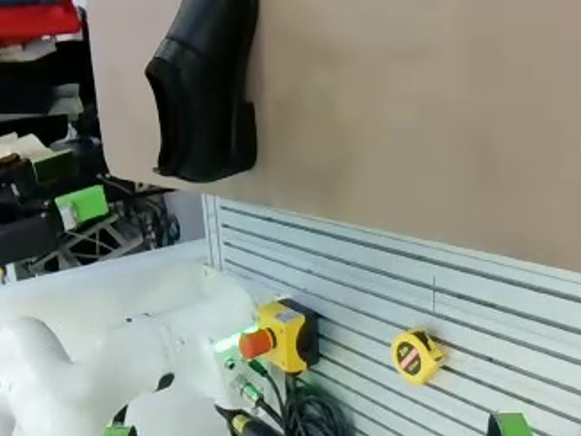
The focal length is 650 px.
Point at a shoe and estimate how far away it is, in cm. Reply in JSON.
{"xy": [198, 68], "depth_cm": 58.9}
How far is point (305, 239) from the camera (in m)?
0.876
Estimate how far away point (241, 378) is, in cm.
97.7
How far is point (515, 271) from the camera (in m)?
0.600
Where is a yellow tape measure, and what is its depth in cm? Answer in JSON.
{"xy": [416, 353], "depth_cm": 71.3}
